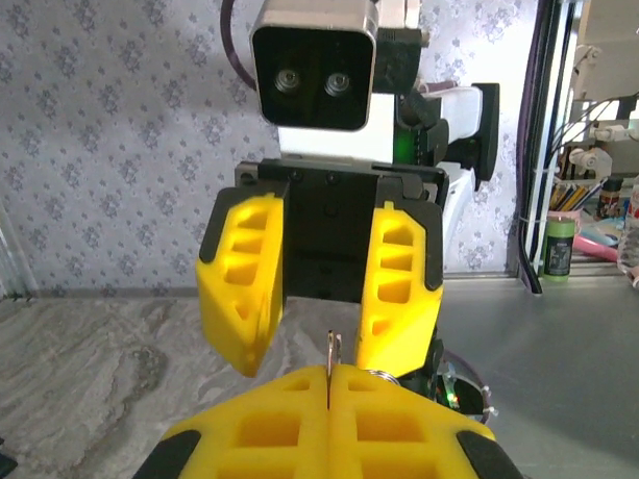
> Please tell me the depth of pixel (280, 362) as seen from the camera. [cm] Answer in JSON.
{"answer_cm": 59.3}
> I'd like to know the distance between pixel (404, 190) and pixel (347, 100). [cm] Answer in JSON.
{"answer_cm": 4.2}
> Distance between pixel (125, 281) and pixel (22, 355) please
[cm] Answer in JSON.
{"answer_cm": 24.5}
> Length of the straight line joining pixel (487, 86) and pixel (280, 362) (cm)? Answer in JSON.
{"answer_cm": 45.3}
> Identify the one closer to the camera: pixel (22, 355) or pixel (125, 281). Answer in JSON.
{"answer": "pixel (22, 355)"}
> the depth at pixel (404, 190) (cm)? Answer in JSON.
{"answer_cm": 16.4}
